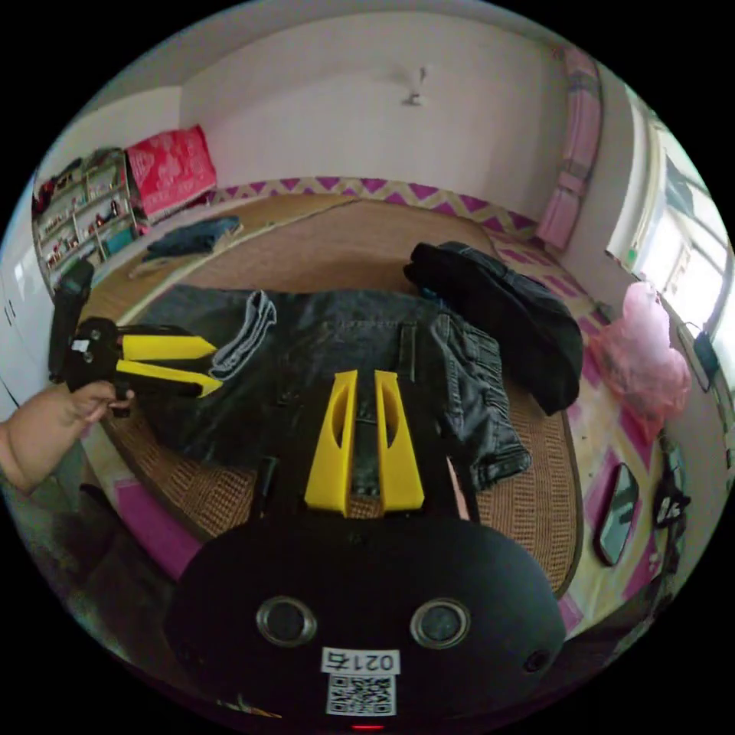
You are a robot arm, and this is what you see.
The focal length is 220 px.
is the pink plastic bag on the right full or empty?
The pink bag looks full.

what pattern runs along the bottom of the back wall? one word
zigzag

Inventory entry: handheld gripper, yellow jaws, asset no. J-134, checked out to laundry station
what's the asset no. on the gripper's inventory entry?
The gripper's asset number is J-134.

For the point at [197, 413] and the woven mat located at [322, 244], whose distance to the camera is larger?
the woven mat located at [322, 244]

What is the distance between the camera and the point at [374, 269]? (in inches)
around 20.0in

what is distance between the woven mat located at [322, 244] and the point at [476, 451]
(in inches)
around 26.7in

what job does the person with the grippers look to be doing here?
folding or handling clothes

